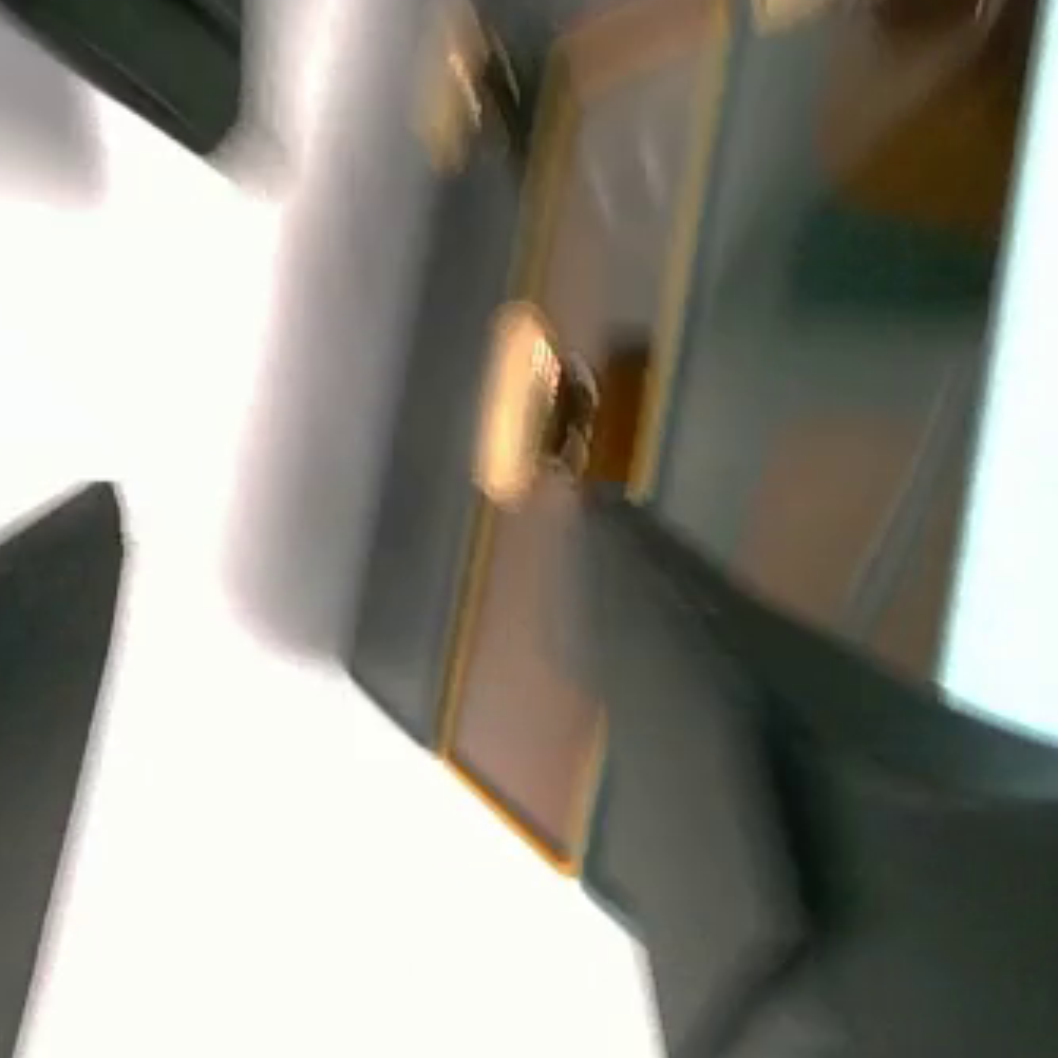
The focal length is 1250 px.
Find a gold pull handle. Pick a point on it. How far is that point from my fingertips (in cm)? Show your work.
Where the fingertips would meet: pixel (353, 511), depth ≈ 14.9 cm
Gold pull handle: pixel (536, 426), depth ≈ 26.7 cm
Ahead = object depth − fingertip depth = 26.7 − 14.9 = 11.8 cm
Right of the fingertips ≈ 3.4 cm
Down from the fingertips ≈ -0.5 cm
Distance = √(ahead² + right² + down²) = √(11.8² + 3.4² + (-0.5)²) = 12.3 cm
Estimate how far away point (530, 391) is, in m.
0.270
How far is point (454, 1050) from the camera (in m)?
0.379
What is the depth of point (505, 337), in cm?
29.6
